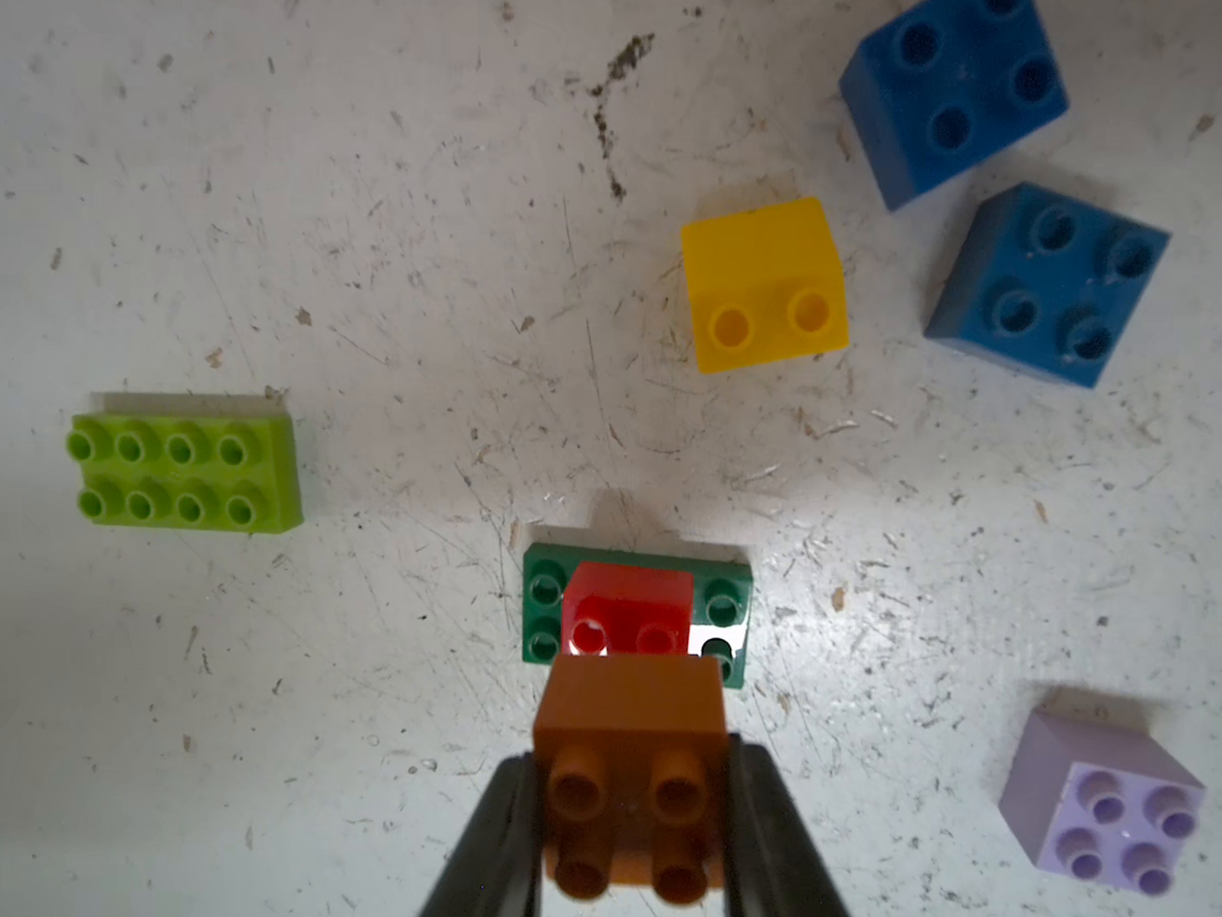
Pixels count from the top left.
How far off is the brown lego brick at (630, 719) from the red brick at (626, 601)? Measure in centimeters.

5.1

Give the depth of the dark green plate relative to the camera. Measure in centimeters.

15.8

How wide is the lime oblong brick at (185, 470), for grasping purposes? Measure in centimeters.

3.0

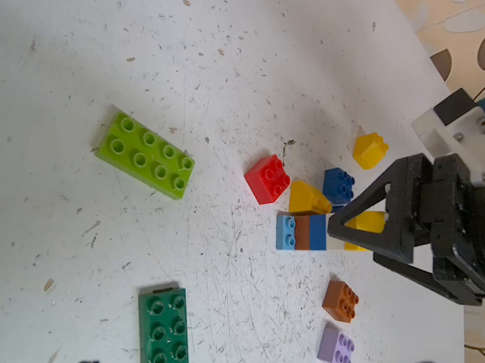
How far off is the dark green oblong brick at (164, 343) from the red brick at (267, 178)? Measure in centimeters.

14.6

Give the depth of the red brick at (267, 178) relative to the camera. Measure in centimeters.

28.4

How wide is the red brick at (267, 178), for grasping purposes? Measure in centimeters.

3.6

